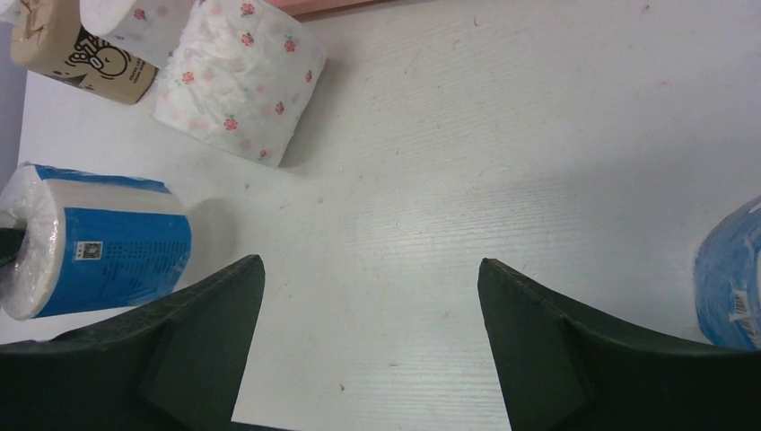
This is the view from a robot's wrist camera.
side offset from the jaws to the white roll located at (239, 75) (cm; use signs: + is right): -9.9
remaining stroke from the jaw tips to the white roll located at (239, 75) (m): 0.181
